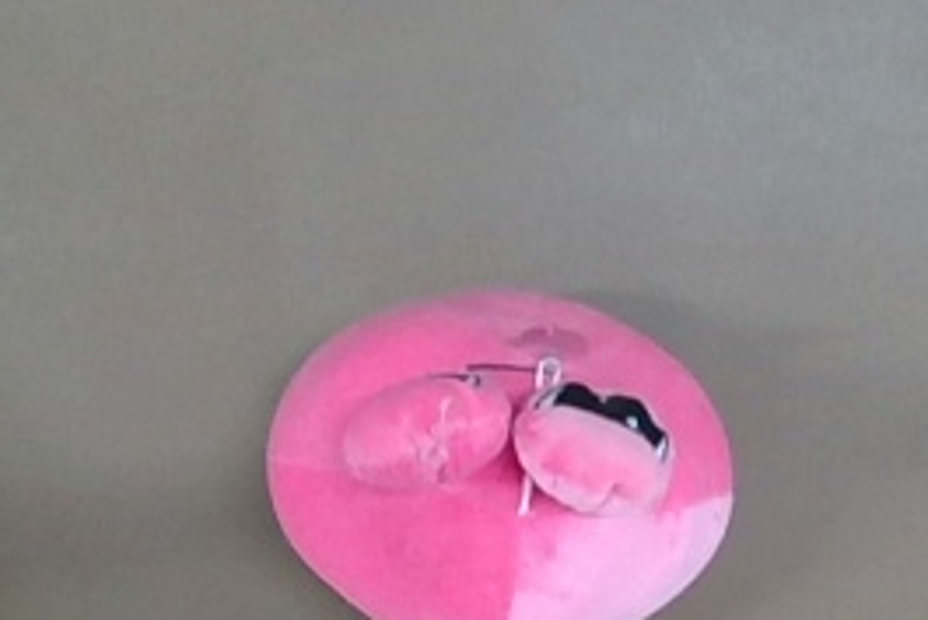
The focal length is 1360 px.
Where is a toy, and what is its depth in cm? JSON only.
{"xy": [499, 471], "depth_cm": 47.6}
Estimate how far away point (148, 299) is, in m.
0.621
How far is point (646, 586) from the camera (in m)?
0.530
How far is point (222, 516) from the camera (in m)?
0.638
